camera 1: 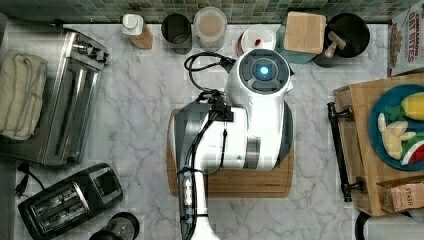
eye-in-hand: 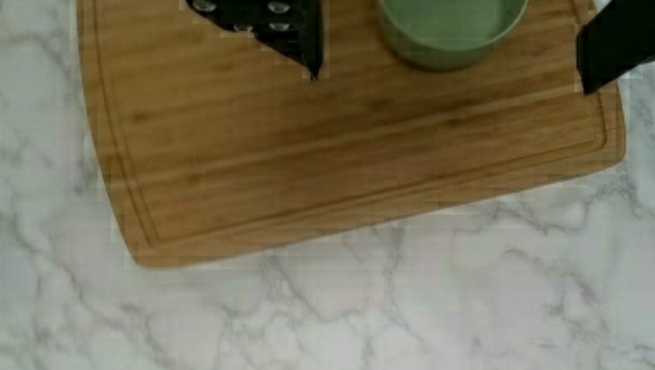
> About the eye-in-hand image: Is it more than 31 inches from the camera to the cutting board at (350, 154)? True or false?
false
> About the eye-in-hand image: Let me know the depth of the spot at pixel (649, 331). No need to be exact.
Depth: 16 inches.
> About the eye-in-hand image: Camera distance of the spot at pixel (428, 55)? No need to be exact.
16 inches.
